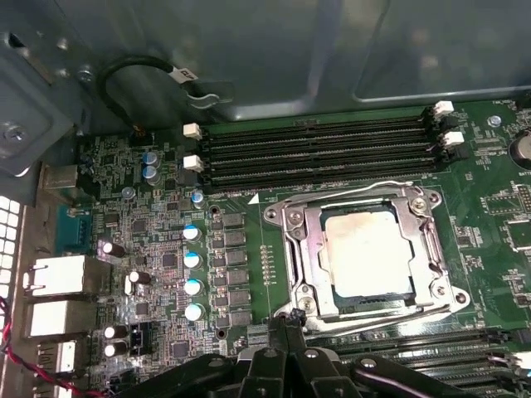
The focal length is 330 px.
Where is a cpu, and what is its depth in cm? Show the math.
Location: (367, 251)
Endpoints: (365, 211), (370, 295)
Size in the image = √((370 − 365)² + (295 − 211)²) = 84 px
Physical size ≈ 4.4 cm
Depth = focal length × physical size / size in the image = 330 × 4.4 / 84 = 17.3 cm
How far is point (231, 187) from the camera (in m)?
0.190
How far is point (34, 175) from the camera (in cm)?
16.2
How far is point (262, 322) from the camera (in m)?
0.171
